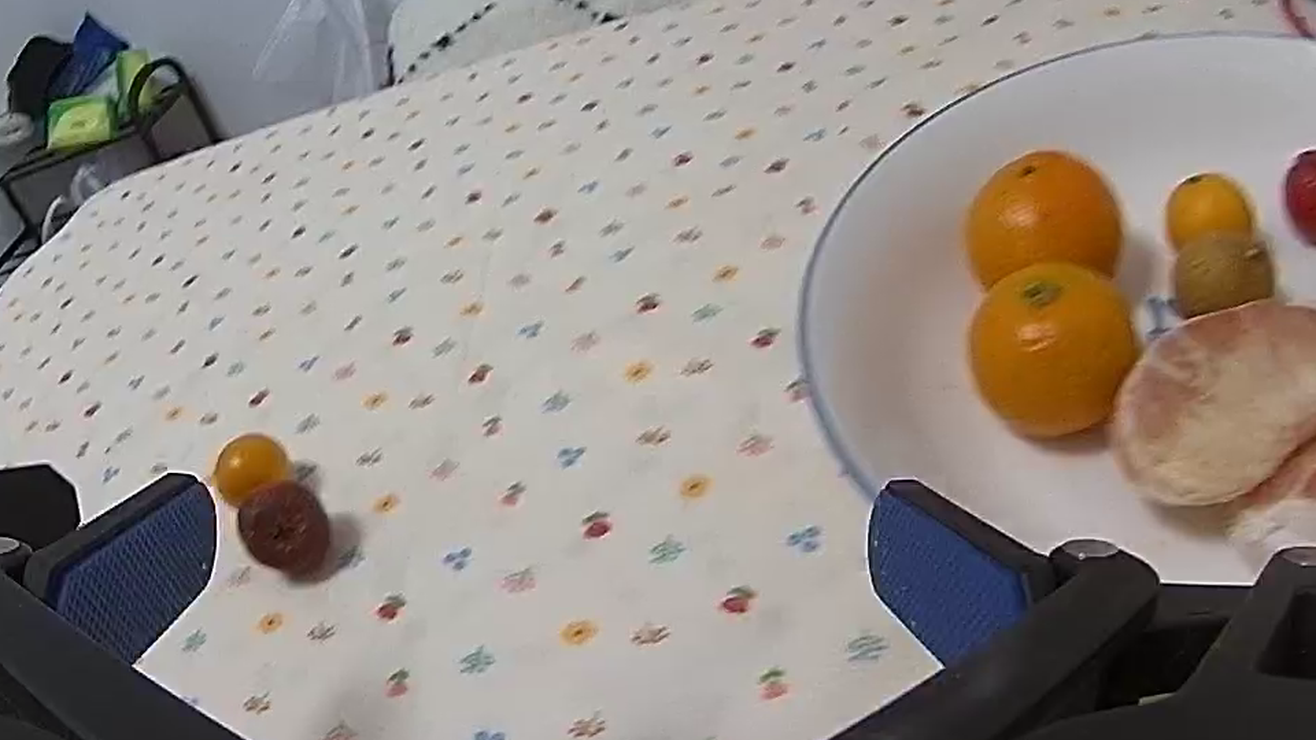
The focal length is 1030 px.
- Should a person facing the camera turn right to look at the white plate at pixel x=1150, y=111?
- No.
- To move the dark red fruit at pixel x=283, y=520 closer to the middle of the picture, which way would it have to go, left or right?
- Right.
